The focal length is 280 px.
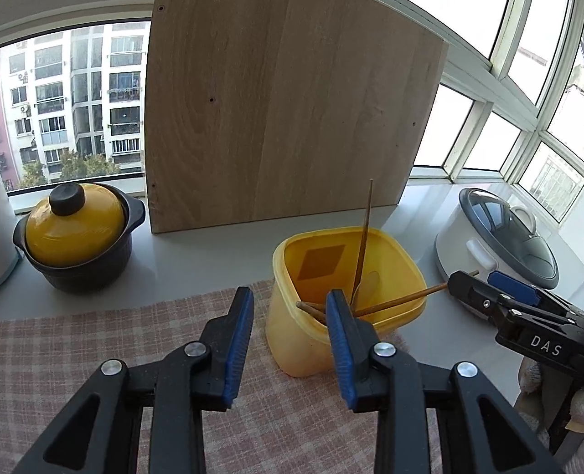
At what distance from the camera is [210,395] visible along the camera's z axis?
6.8 centimetres

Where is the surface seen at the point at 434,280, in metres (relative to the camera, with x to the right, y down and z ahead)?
(0.273, 0.086, 0.485)

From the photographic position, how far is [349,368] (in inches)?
3.03

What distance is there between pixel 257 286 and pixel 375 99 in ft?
1.215

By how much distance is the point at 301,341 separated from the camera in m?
0.231

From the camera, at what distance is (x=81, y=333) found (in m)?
0.255

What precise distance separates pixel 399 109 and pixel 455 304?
0.385 meters

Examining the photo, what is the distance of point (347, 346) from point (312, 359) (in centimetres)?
18.4

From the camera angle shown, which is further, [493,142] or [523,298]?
[493,142]

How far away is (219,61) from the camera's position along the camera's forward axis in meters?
0.296

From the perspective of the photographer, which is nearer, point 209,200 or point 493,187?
point 209,200

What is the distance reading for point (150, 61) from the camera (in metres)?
0.261

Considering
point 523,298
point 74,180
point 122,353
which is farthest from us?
point 74,180

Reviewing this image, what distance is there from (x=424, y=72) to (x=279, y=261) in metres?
0.486

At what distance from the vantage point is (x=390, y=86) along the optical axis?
17.04 inches

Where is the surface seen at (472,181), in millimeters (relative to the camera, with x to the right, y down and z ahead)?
(763, -225, 992)

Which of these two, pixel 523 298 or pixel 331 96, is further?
pixel 331 96

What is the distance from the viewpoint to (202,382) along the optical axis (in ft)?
0.233

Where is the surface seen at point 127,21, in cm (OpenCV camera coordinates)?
(-24.5, -31.7, 26.9)

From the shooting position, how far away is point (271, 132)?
1.301 feet

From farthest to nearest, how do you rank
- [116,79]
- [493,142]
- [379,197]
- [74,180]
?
[493,142] > [379,197] > [74,180] > [116,79]

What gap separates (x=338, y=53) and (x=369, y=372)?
42.6 cm

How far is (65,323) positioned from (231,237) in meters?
0.289
